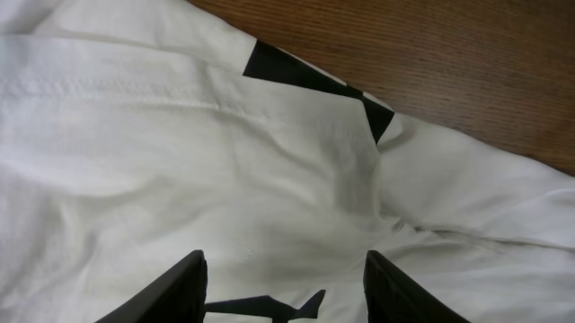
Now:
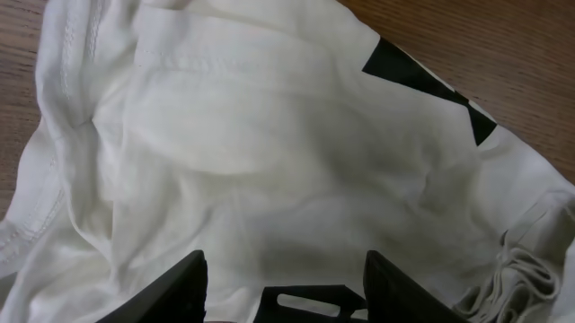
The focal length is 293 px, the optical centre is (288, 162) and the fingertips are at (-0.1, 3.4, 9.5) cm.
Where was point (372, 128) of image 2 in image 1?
[260, 132]
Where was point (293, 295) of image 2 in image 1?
[220, 312]
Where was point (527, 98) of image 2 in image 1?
[433, 83]
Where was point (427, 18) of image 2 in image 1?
[312, 16]
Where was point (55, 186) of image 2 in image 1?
out of view
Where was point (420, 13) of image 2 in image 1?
[305, 13]
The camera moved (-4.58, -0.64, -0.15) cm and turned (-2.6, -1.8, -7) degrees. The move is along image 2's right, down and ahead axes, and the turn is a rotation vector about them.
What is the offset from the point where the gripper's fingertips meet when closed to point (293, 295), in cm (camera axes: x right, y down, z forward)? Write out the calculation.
In image 1: (220, 312)
Lens distortion: small
With the camera's turn undone = (220, 312) rotated by (2.6, 1.8, 7) degrees = (215, 286)
Parallax in x = 215 - 293 = -78 px
Pixels from centre = 215 - 288 = -73 px
Depth = (focal length * move right - pixels from centre * move ahead) / parallax = (293 * (-4.58) - (-73) * (-0.15)) / (-78) = (-1341.94 - 10.95) / (-78) = -1352.89 / (-78) = 17.3 cm
Right of the camera = (x - centre x) * depth / focal length = (293 - 288) * 17.3 / 293 = 0.3 cm
Down from the camera = (y - centre y) * depth / focal length = (295 - 162) * 17.3 / 293 = 7.9 cm
Offset = (right, down, depth) - fingertips = (0.3, 7.9, 17.3) - (-0.1, 3.4, 9.5) = (0.4, 4.5, 7.8) cm
If I closed now, would that point be between the fingertips? no
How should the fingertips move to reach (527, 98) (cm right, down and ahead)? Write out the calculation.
In image 1: (433, 83)
Lens distortion: small
With the camera's turn undone = (433, 83) rotated by (2.6, 1.8, 7) degrees = (456, 87)
Parallax in x = 456 - 527 = -71 px
Pixels from centre = 456 - 288 = 168 px
Depth = (focal length * move right - pixels from centre * move ahead) / parallax = (293 * (-4.58) - 168 * (-0.15)) / (-71) = (-1341.94 - (-25.2)) / (-71) = -1316.74 / (-71) = 18.5 cm
Right of the camera ≈ 15.4 cm
Down from the camera ≈ -4.1 cm
Offset = (right, down, depth) - fingertips = (15.4, -4.1, 18.5) - (-0.1, 3.4, 9.5) = (15.5, -7.5, 9.0) cm
If I closed now, would that point be between the fingertips? no
